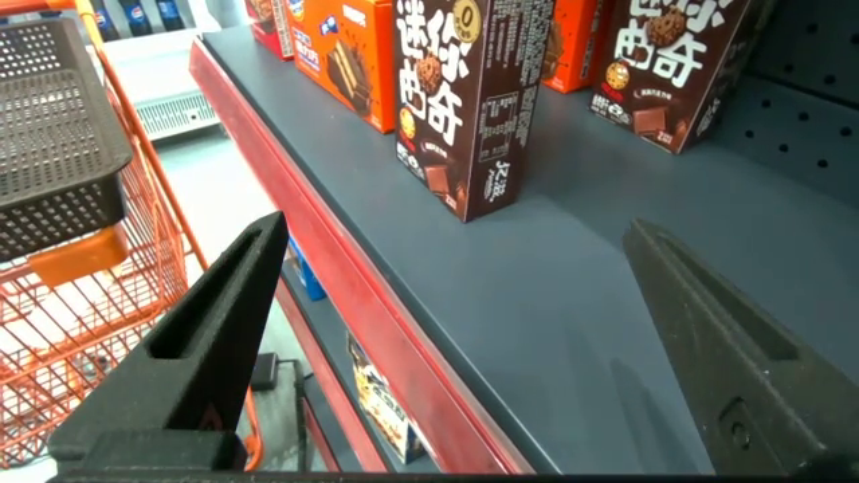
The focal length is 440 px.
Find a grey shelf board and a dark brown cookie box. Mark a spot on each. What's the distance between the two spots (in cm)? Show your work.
Grey shelf board: at (538, 309), depth ≈ 25.0 cm
Dark brown cookie box: at (462, 99), depth ≈ 26.5 cm
Difference in the image plane ≈ 13.2 cm
Depth difference = 26.5 − 25.0 = 1.5 cm
Distance = √(difference in the image plane² + depth difference²) = √(13.2² + 1.5²) = 13.3 cm
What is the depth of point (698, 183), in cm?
33.7
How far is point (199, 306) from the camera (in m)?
0.088
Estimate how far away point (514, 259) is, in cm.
27.7
